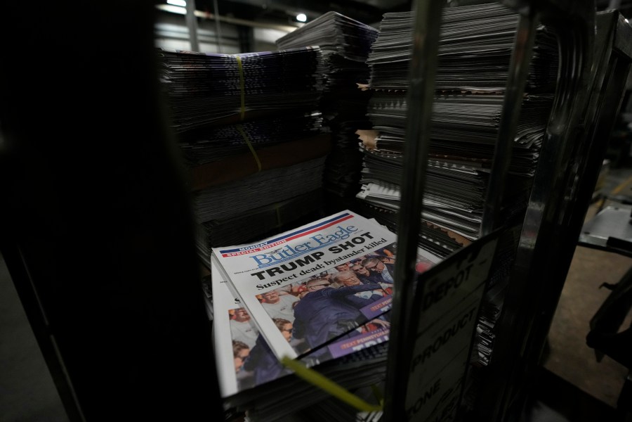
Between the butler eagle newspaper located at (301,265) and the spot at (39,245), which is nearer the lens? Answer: the spot at (39,245)
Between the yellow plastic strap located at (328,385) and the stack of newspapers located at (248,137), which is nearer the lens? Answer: the yellow plastic strap
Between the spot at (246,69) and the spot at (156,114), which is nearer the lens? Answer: the spot at (156,114)
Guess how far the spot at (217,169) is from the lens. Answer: 70.6 cm
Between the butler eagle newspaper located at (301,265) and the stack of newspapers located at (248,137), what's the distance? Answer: 29.6 cm
